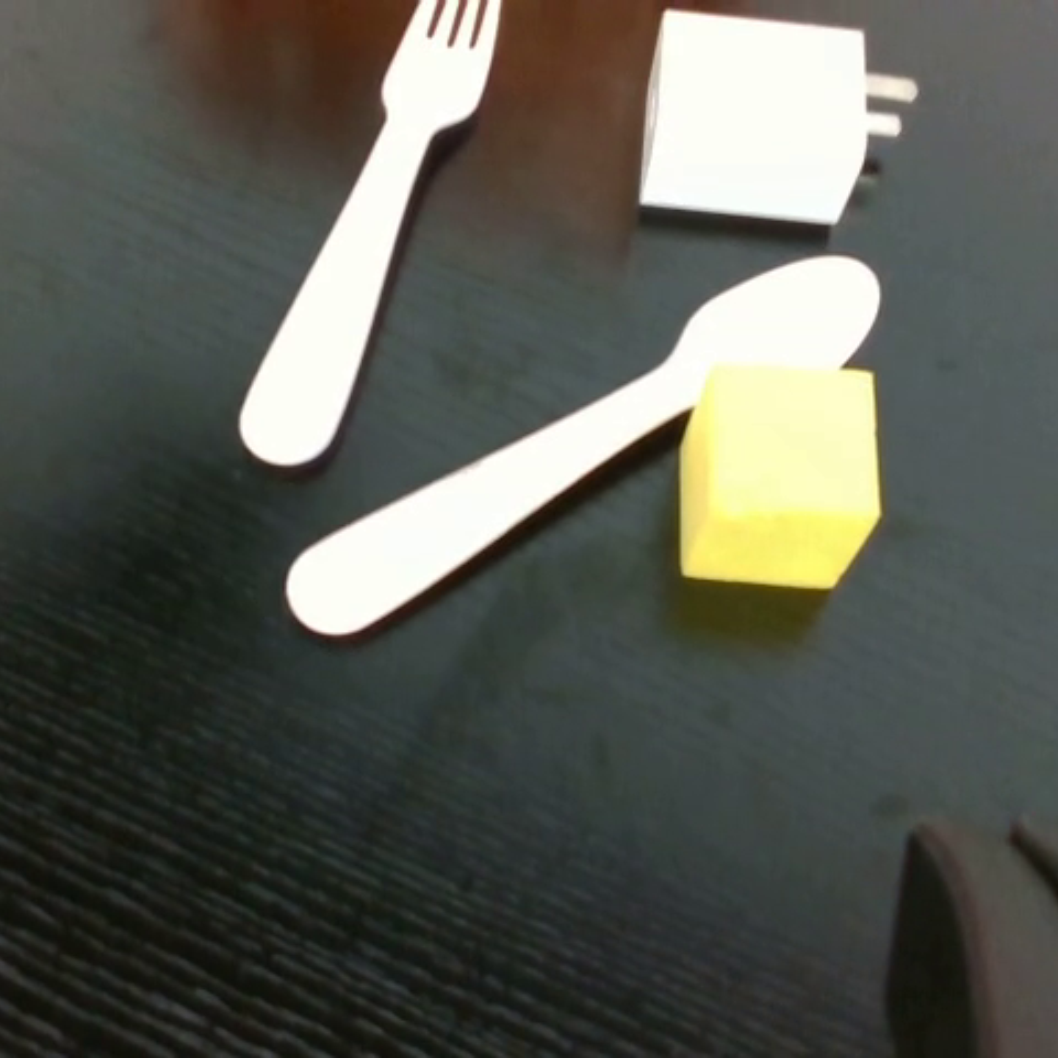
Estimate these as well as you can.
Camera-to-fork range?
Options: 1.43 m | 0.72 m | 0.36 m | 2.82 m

0.36 m

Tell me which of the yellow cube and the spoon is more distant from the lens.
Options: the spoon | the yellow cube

the spoon

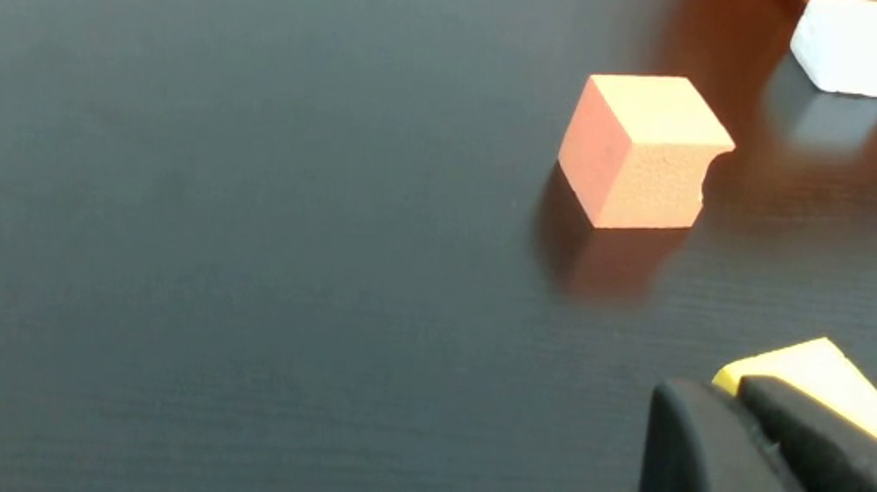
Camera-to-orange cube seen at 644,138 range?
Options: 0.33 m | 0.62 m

0.33 m

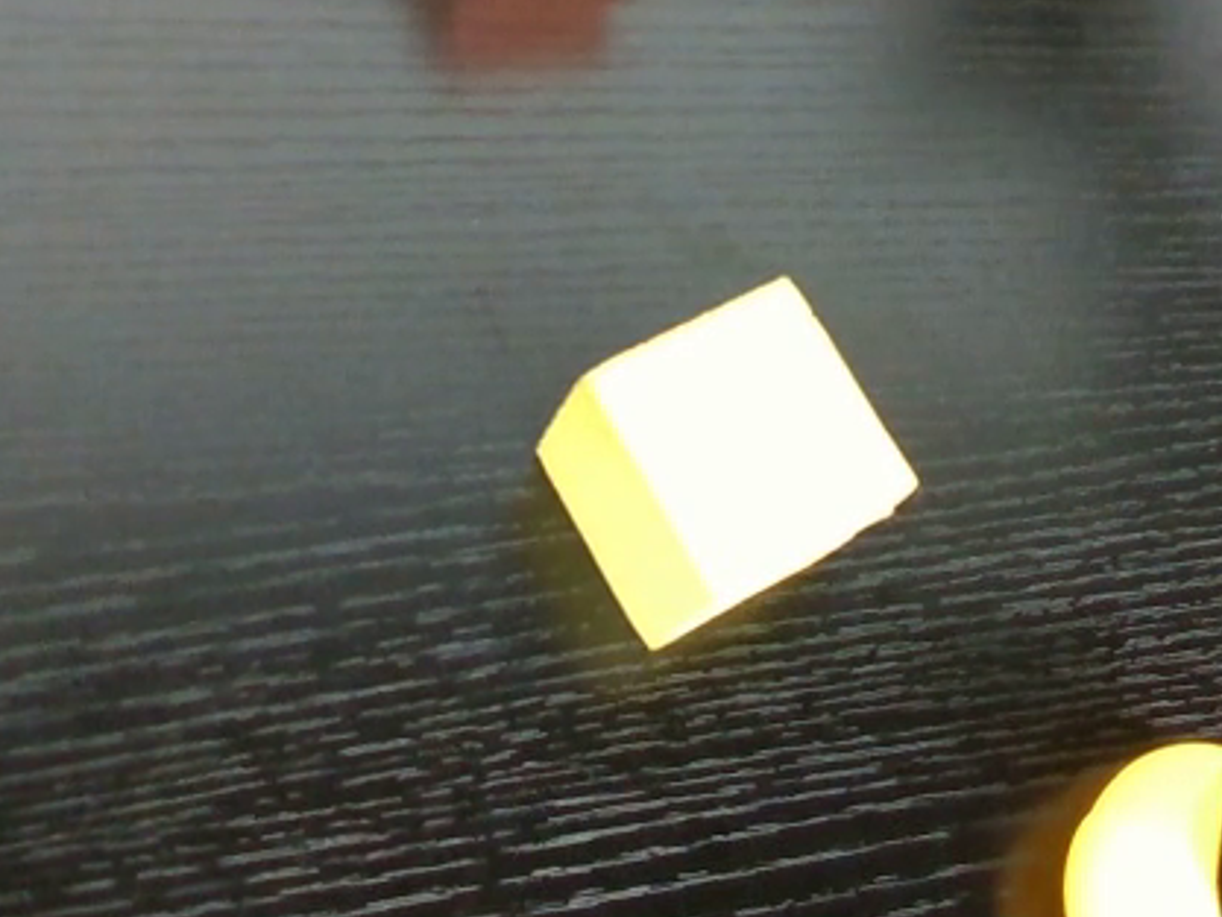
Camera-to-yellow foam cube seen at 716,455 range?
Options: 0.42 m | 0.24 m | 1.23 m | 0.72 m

0.24 m

